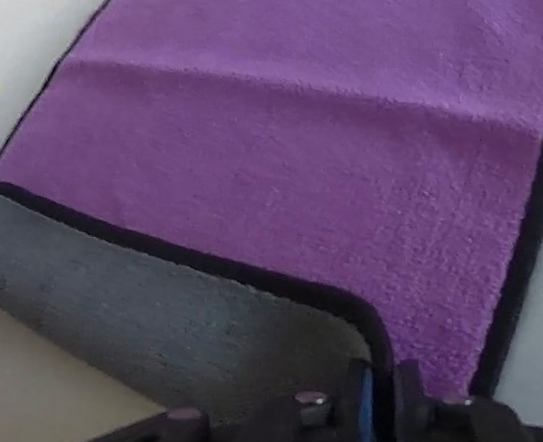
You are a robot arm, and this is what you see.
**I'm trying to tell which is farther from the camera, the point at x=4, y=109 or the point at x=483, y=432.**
the point at x=4, y=109

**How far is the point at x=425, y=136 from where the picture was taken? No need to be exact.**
about 21 cm

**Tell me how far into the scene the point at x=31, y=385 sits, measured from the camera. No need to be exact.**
about 24 cm

